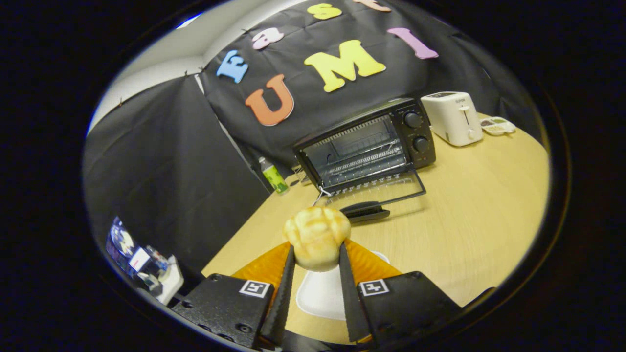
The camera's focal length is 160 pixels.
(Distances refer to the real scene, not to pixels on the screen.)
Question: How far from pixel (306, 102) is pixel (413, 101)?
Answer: about 605 millimetres

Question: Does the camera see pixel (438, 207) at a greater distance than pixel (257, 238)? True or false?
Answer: false

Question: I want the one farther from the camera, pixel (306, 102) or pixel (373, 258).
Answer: pixel (306, 102)

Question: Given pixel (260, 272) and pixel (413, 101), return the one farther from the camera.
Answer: pixel (413, 101)

